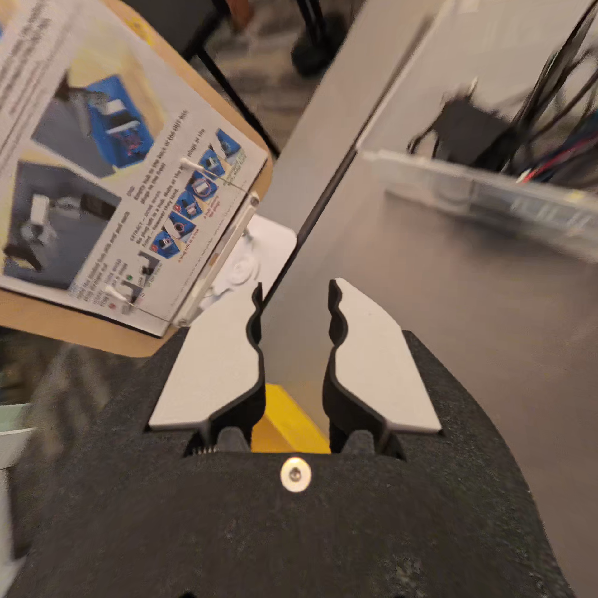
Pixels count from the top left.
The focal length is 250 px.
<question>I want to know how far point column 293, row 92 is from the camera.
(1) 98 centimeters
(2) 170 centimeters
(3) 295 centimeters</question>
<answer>2</answer>
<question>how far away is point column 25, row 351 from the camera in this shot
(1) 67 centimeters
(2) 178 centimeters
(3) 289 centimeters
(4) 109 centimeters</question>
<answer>3</answer>
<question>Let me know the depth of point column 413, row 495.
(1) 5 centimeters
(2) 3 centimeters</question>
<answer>1</answer>
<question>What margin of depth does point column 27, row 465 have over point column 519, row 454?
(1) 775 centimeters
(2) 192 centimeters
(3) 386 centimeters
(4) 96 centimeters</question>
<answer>2</answer>
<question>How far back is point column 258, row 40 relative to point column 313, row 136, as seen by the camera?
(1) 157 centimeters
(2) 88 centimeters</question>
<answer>1</answer>
